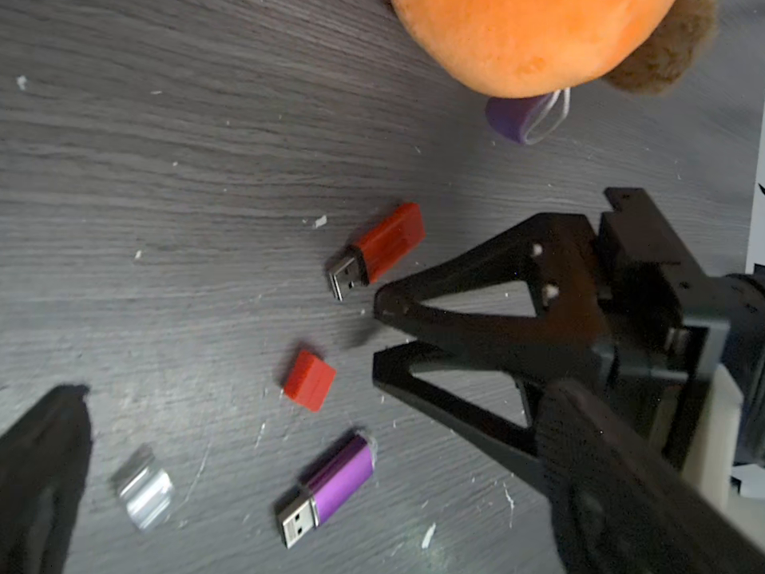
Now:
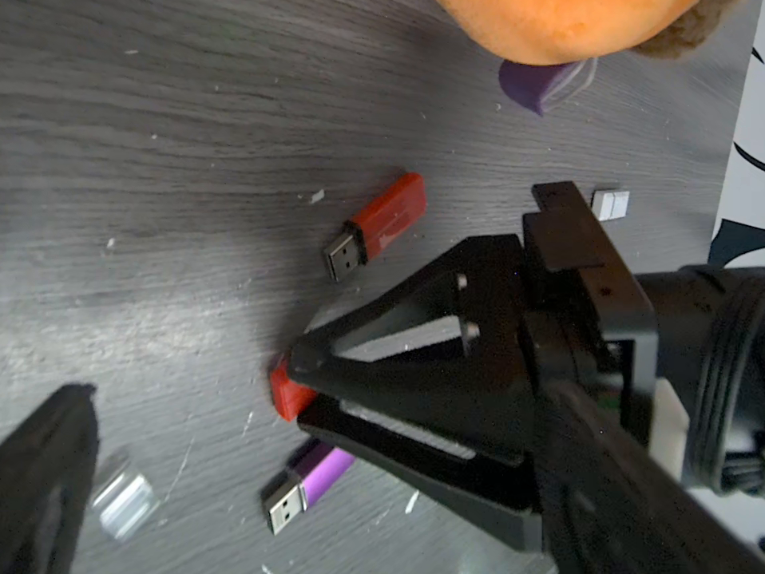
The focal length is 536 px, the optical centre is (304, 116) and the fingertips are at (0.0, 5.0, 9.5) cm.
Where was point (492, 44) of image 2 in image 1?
[469, 80]
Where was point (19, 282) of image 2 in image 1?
[62, 284]
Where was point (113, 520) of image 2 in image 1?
[139, 514]
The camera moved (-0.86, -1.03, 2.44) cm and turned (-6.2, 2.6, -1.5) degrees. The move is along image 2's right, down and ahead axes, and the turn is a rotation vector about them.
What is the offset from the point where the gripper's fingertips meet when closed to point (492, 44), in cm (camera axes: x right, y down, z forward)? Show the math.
Same point in image 1: (469, 80)
Lens distortion: small
Without the rotation = (469, 80) rotated by (6.2, -2.6, 1.5) degrees = (446, 26)
Disparity in x = 446 - 492 = -46 px
Pixels from centre = 446 - 304 = 142 px
Depth = (focal length * move right - pixels from centre * move ahead) / disparity = (536 * (-0.86) - 142 * 2.44) / (-46) = (-460.96 - 346.48) / (-46) = -807.44 / (-46) = 17.6 cm
Right of the camera ~ 6.1 cm
Down from the camera ~ -2.2 cm
From the fingertips = (right, down, depth) - fingertips = (6.1, -2.2, 17.6) - (0.0, 5.0, 9.5) = (6.1, -7.2, 8.1) cm
Between the fingers? no
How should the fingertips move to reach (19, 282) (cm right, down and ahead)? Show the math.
Same point in image 1: (62, 284)
Lens distortion: small
Without the rotation = (62, 284) rotated by (6.2, -2.6, 1.5) degrees = (36, 218)
Disparity in y = 218 - 282 = -64 px
Pixels from centre = 218 - 116 = 102 px
Depth = (focal length * move down - pixels from centre * move ahead) / disparity = (536 * (-1.03) - 102 * 2.44) / (-64) = (-552.08 - 248.88) / (-64) = -800.96 / (-64) = 12.5 cm
Right of the camera ~ -6.7 cm
Down from the camera ~ 3.6 cm
From the fingertips = (right, down, depth) - fingertips = (-6.7, 3.6, 12.5) - (0.0, 5.0, 9.5) = (-6.7, -1.4, 3.0) cm
Between the fingers? no
